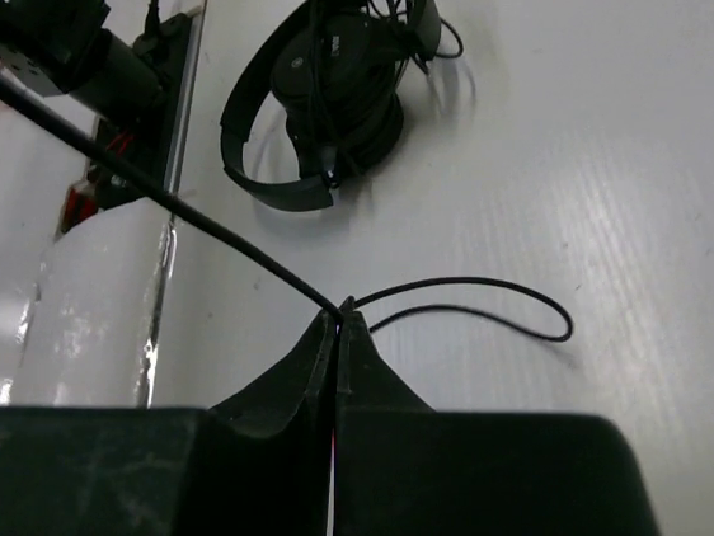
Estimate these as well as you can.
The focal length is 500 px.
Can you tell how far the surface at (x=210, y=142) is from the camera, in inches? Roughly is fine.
15 inches, roughly.
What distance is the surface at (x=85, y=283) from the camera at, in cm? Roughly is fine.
The depth is 39 centimetres.
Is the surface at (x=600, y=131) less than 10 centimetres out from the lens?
No.
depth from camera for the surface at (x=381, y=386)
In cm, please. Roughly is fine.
Around 9 centimetres.
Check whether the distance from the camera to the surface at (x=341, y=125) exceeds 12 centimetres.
Yes.
